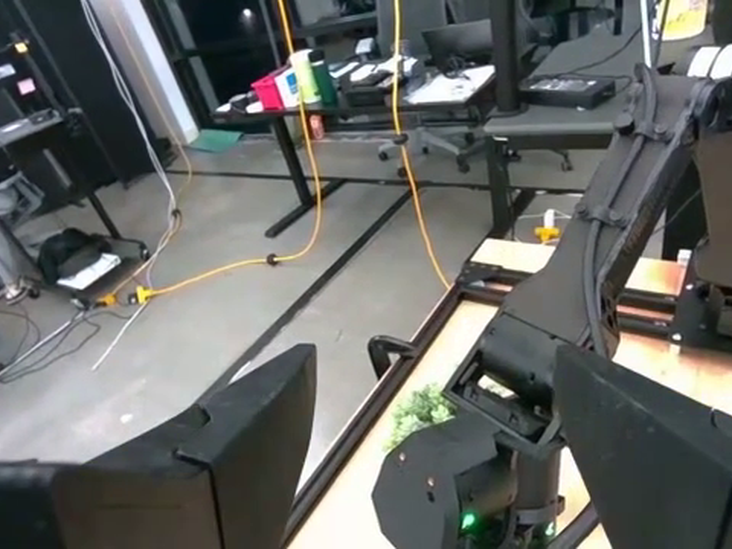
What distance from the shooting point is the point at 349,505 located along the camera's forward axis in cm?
56.7

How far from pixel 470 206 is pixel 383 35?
122.4 cm

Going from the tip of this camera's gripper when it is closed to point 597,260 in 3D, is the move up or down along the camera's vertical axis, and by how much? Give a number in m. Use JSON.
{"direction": "up", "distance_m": 0.030}

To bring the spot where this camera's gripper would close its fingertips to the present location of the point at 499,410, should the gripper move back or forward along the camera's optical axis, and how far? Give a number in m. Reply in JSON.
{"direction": "forward", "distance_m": 0.201}

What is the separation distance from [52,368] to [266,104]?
5.958ft

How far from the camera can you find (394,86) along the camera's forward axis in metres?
2.17

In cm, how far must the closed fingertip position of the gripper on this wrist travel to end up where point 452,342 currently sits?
65.0

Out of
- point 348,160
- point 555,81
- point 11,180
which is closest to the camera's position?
point 555,81

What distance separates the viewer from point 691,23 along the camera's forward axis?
3.878 ft

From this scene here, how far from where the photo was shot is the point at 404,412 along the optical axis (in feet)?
1.64

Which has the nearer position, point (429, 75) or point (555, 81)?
point (555, 81)

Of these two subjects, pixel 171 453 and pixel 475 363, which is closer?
pixel 171 453

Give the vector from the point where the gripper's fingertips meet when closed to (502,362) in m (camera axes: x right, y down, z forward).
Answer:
(0.078, 0.037, 0.214)

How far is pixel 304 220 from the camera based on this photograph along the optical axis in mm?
3434

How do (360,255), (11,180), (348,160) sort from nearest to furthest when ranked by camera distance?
(360,255) → (11,180) → (348,160)

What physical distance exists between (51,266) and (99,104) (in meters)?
1.88

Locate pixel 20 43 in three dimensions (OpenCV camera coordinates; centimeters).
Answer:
(-187.0, -125.2, 270.4)

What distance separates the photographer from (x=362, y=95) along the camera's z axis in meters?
2.33

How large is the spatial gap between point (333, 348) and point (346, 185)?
6.095ft

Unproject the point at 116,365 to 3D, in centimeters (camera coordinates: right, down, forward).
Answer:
(-127.5, 46.5, 253.7)

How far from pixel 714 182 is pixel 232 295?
263.4cm

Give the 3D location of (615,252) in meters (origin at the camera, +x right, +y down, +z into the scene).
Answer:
(0.157, -0.014, 0.307)

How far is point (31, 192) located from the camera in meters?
3.58

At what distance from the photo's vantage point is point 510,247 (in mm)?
904

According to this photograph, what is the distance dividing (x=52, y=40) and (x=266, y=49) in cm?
181.8

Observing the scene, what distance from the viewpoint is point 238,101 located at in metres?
2.85

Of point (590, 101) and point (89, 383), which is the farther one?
point (89, 383)
